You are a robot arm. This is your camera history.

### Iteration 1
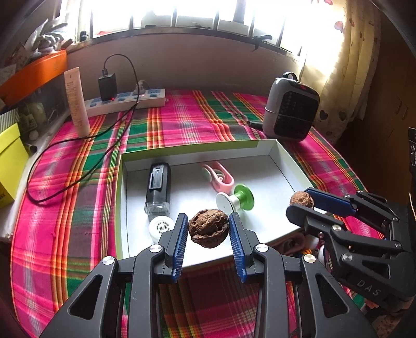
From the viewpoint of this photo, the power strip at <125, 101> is 0.315 meters away.

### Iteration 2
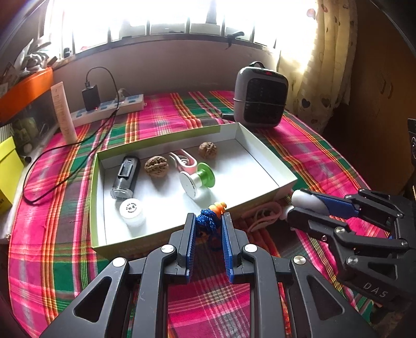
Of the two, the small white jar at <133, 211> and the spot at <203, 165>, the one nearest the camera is the small white jar at <133, 211>.
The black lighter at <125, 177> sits 0.178 meters from the camera.

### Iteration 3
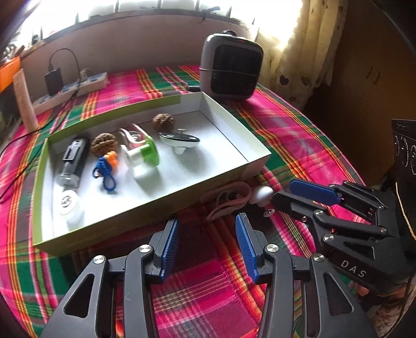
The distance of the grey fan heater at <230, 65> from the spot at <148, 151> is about 0.213 meters.
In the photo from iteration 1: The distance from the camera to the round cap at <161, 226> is 0.144 meters.
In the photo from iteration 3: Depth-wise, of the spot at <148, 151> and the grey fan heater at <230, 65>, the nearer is the spot at <148, 151>.
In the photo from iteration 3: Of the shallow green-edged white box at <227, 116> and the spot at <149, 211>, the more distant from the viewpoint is the shallow green-edged white box at <227, 116>.
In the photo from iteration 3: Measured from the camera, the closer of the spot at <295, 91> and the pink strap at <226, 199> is the pink strap at <226, 199>.
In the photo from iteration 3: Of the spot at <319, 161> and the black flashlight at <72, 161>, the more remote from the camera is the spot at <319, 161>.
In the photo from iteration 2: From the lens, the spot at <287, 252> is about 0.150 meters away.
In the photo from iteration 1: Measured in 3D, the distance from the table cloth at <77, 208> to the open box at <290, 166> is 0.311 meters.
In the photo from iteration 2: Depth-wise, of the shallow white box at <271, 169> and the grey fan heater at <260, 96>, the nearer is the shallow white box.
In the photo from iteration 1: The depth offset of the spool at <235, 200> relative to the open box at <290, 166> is -0.056 meters.
